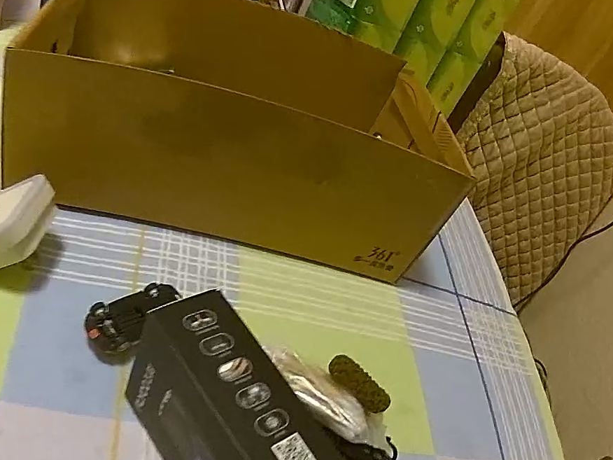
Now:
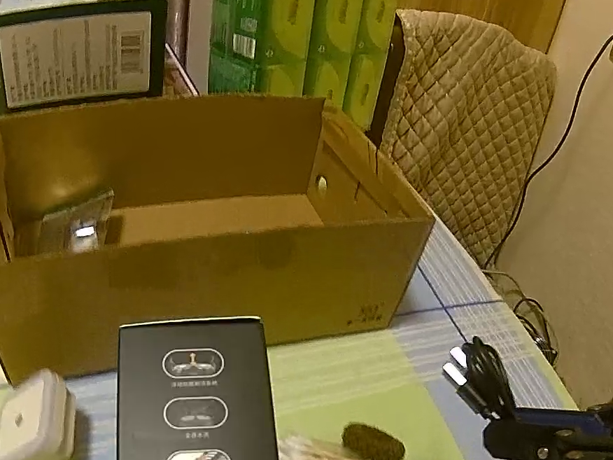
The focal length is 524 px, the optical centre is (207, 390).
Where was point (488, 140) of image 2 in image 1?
[550, 192]
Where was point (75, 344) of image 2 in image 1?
[80, 168]
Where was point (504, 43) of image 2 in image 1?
[596, 108]
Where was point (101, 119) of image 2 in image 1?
[188, 0]
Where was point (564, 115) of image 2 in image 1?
out of view
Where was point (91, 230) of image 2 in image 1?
hidden
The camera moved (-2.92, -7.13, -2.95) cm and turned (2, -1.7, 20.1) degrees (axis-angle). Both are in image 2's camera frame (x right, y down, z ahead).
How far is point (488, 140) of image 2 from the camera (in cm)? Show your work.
In image 1: (550, 192)
Lens distortion: too large to triangulate
Depth by eye ≈ 77.7 cm
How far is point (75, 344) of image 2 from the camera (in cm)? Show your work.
In image 1: (80, 168)
Lens distortion: too large to triangulate
Depth by eye ≈ 37.0 cm
